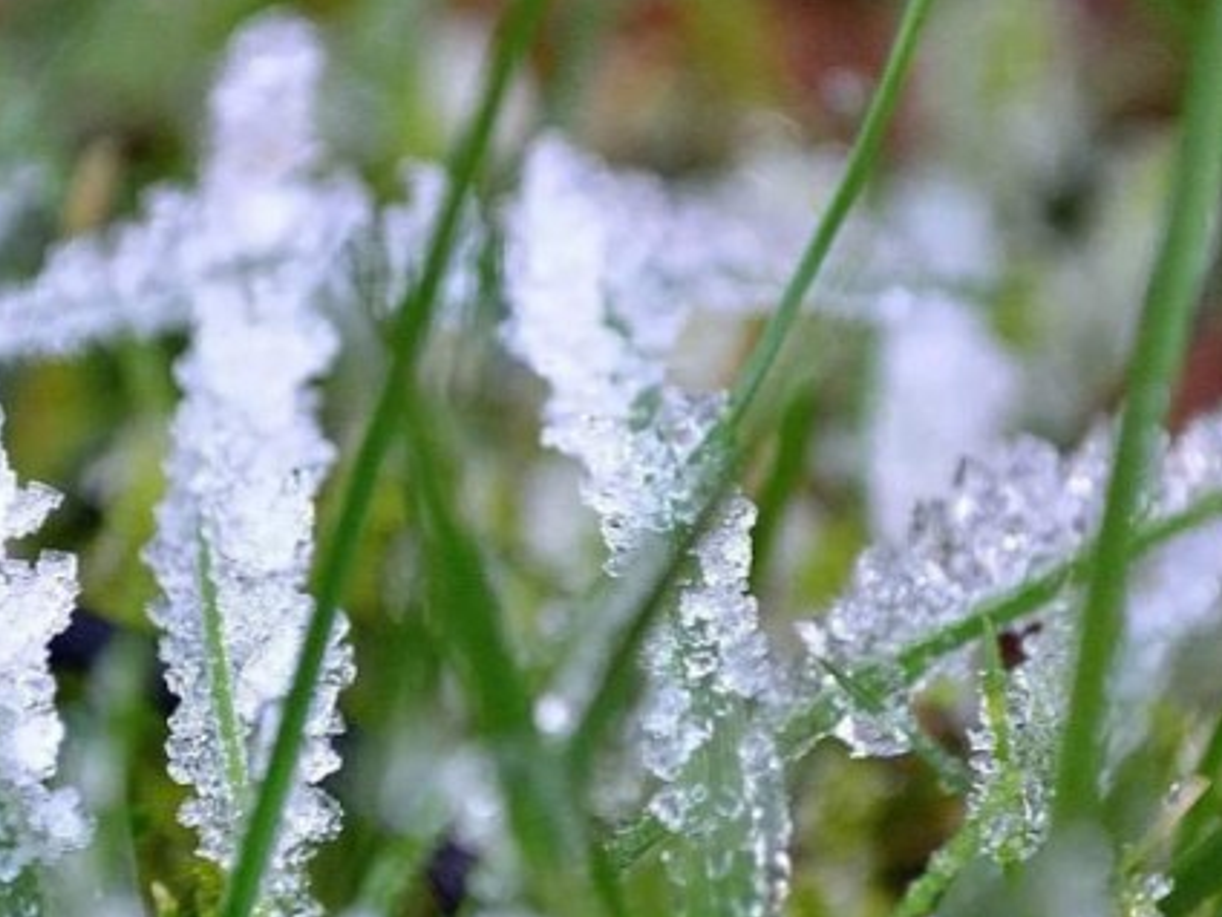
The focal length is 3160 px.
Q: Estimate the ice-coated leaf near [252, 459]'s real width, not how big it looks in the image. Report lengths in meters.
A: 0.007 m
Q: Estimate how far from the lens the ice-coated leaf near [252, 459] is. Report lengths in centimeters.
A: 14.5 cm
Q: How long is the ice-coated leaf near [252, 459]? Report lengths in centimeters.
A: 4.1 cm
